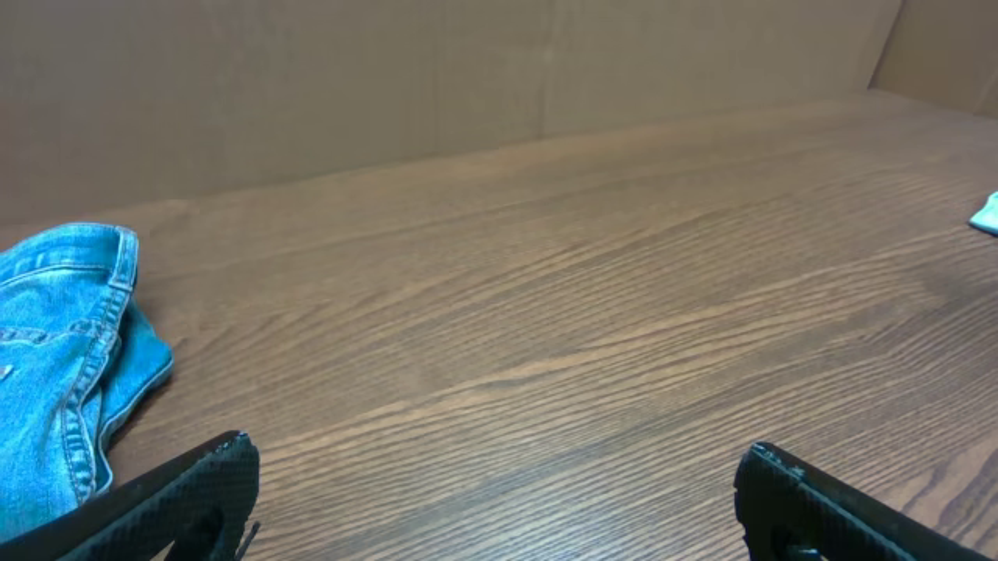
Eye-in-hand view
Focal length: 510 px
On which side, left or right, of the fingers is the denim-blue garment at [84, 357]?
Left.

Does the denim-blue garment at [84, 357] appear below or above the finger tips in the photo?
Above.

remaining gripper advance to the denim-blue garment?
About 16.1 cm.

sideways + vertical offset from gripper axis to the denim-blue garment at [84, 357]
23.2 cm left; 8.8 cm down.

